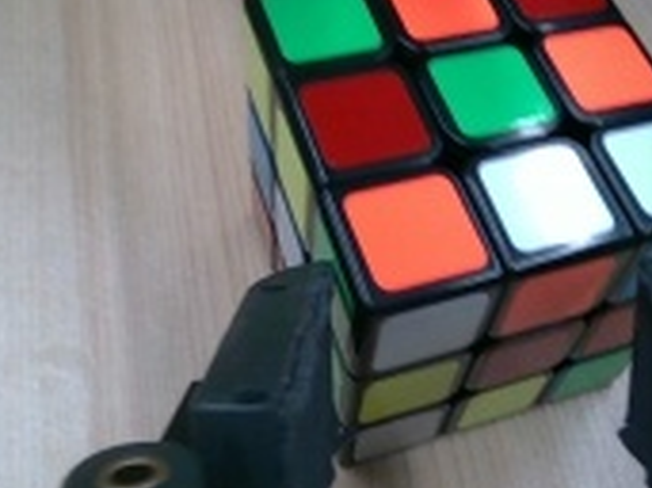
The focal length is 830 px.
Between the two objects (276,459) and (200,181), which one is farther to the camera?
(200,181)

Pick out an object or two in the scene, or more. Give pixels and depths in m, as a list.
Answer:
- cube (474, 154): 0.102 m

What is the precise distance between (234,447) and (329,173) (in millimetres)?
42

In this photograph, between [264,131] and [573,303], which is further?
[264,131]

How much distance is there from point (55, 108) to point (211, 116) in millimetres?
32

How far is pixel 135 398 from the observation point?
5.77 inches

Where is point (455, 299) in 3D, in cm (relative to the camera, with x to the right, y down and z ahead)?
(1.5, 0.6, 9.2)

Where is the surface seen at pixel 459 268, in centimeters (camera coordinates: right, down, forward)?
(1.5, 0.3, 9.3)

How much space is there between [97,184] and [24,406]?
4.7 centimetres

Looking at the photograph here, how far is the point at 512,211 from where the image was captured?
0.097m

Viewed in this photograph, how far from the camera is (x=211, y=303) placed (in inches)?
6.19

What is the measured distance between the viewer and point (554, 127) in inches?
4.11

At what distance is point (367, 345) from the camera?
0.095m

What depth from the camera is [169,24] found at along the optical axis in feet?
0.642

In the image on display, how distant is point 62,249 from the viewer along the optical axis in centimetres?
16.2

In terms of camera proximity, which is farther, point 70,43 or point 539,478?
point 70,43

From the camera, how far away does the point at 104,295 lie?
6.19 inches

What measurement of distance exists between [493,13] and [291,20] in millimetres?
28
